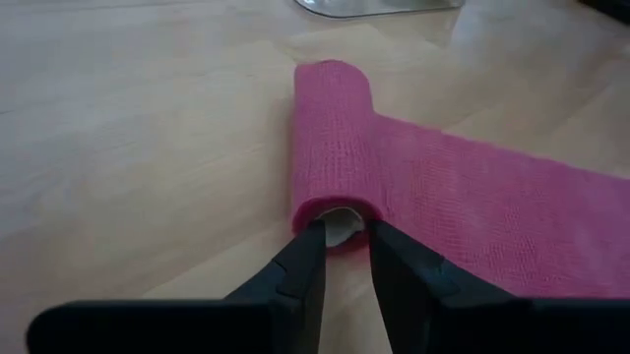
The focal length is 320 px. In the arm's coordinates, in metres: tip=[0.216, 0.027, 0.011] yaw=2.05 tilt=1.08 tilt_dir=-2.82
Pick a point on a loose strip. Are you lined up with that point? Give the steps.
Loose strip: at (492, 216)
Spot straight below the gripper: (336, 250)
Gap right in the picture ≈ 0.091 m
Gap up in the picture ≈ 0.037 m
Picture right, in the arm's axes = (cos(yaw), sin(yaw)) = (cos(2.05), sin(2.05)) = (-0.461, 0.887)
Picture up, in the arm's axes = (-sin(yaw), cos(yaw)) = (-0.887, -0.461)
Move = gap right × picture right + gap up × picture up = 0.091 × (-0.461, 0.887) + 0.037 × (-0.887, -0.461) = (-0.075, 0.064) m
New position = tip + move = (0.216, 0.027) + (-0.075, 0.064) = (0.141, 0.091) m
Length of the move = √((-0.075)² + 0.064²) = 0.099 m
Lined up (within 0.02 m)? 0.099 ≥ 0.02, so no
